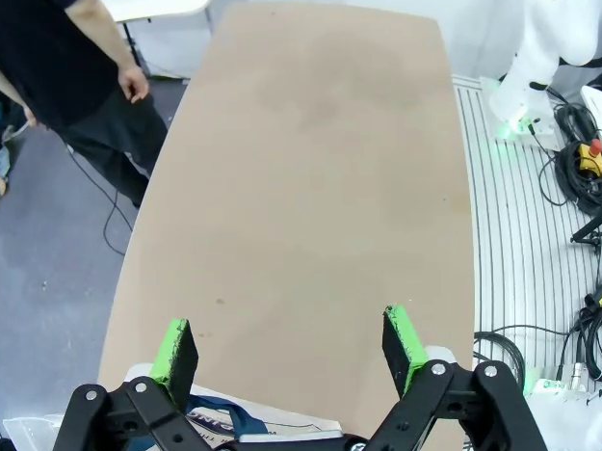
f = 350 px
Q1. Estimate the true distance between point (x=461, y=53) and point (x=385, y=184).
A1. 853 mm

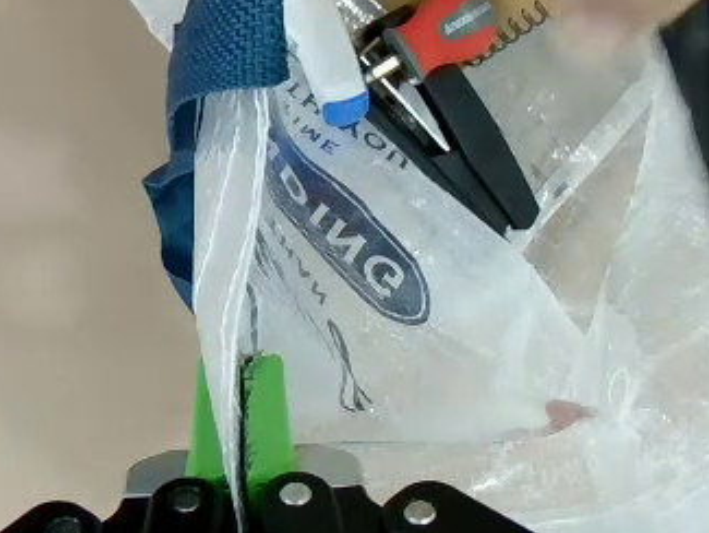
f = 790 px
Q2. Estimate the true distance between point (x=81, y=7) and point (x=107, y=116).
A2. 52 mm

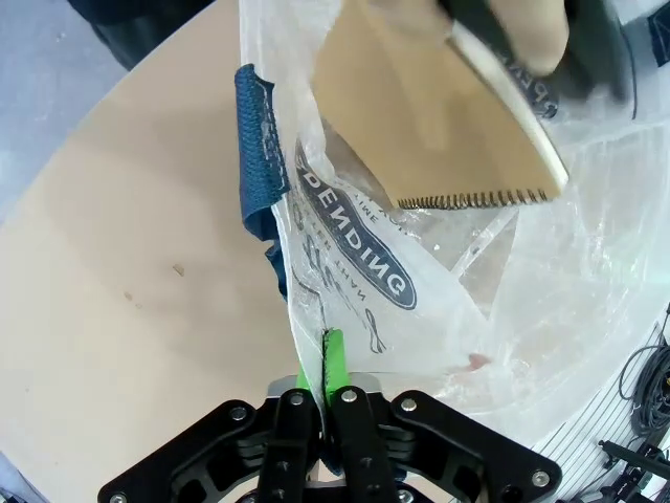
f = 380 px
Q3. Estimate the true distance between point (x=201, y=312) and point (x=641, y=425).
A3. 723 mm

